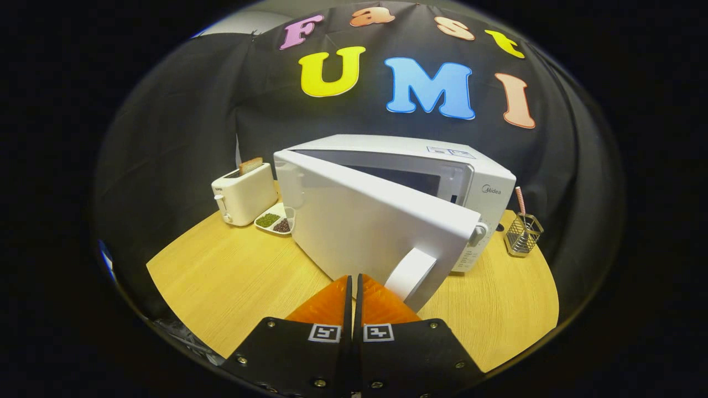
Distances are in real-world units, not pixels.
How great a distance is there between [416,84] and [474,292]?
2.535ft

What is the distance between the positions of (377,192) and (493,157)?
68.0 centimetres

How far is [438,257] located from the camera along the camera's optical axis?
0.120 m

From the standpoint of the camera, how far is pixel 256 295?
0.272 meters

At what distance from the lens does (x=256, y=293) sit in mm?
278

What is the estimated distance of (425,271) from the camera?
0.115 meters

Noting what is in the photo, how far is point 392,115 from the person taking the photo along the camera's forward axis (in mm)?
618

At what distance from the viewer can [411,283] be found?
0.113 meters

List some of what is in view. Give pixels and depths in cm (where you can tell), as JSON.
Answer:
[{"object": "small white dish", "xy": [275, 220], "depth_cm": 51.6}, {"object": "wooden table", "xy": [221, 282], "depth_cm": 28.5}, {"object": "wire holder", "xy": [522, 234]}, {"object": "white microwave", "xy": [475, 177], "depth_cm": 20.8}, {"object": "white toaster", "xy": [243, 193], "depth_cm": 47.2}]

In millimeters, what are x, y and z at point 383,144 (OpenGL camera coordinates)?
(47, 135, -328)

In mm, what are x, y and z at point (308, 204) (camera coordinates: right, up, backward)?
(-71, 2, -251)

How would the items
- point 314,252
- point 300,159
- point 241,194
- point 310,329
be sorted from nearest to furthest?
point 310,329
point 300,159
point 314,252
point 241,194

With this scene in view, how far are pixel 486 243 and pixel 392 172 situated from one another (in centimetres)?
21.8

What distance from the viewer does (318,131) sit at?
0.739 meters

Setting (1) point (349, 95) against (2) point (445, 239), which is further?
(1) point (349, 95)

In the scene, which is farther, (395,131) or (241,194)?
(395,131)

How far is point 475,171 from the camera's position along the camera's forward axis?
0.205 meters

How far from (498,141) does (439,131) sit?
254 millimetres
